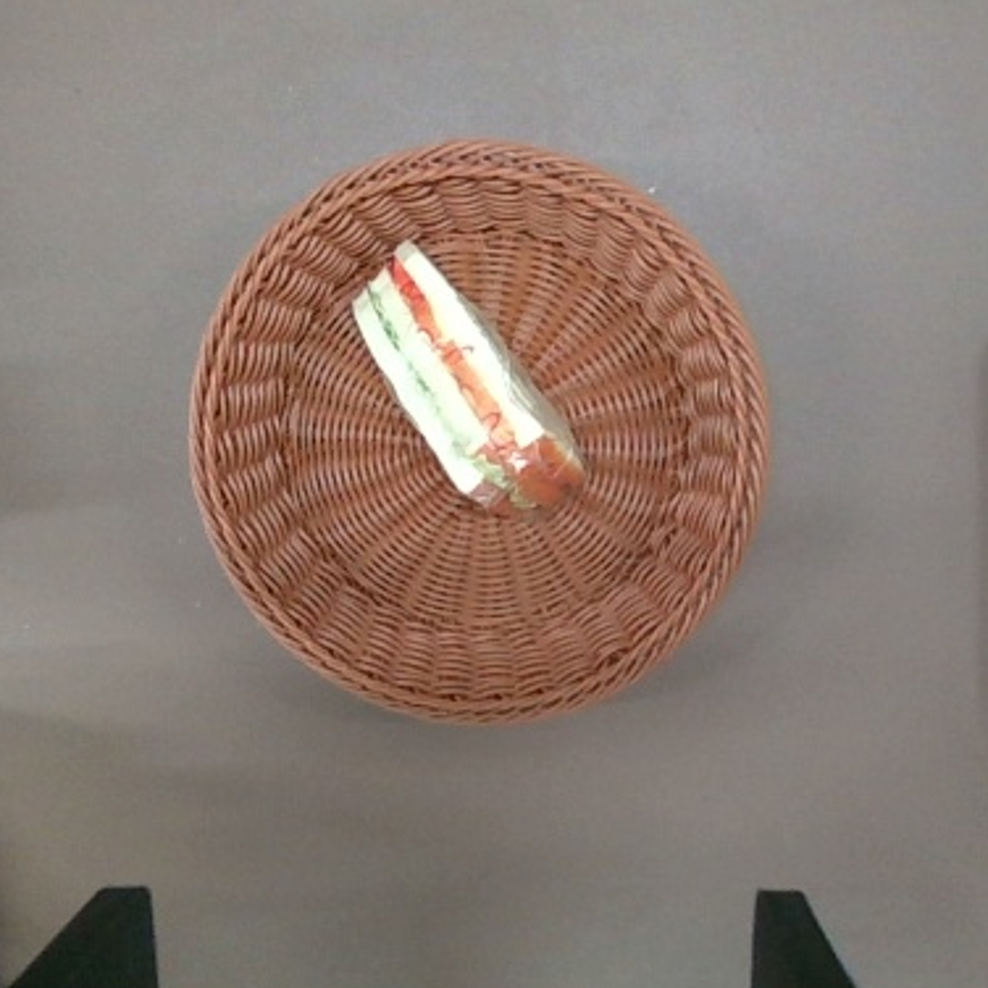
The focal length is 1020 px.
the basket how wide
About 0.288 meters
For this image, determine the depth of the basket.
About 0.578 meters
